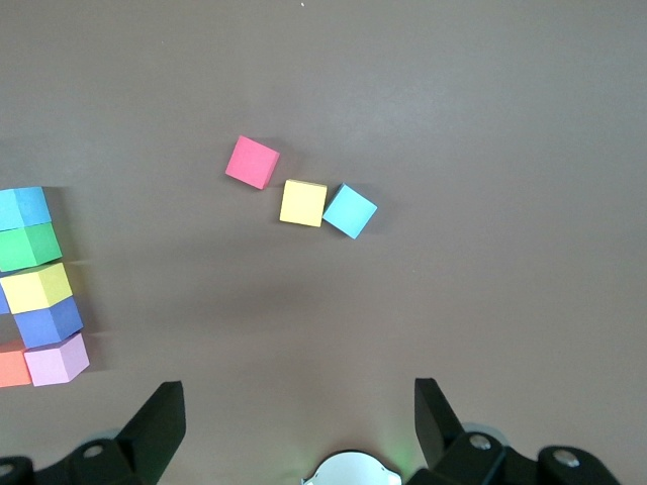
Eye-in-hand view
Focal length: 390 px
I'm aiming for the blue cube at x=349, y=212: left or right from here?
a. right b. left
a
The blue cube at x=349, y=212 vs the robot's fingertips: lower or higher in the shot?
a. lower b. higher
b
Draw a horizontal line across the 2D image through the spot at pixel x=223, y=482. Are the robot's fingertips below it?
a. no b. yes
a
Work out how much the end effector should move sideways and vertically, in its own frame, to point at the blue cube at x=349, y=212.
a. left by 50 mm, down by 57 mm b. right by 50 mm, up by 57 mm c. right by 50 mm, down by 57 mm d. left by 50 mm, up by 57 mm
b
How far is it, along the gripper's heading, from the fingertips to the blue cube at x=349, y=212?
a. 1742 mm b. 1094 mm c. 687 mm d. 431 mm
d
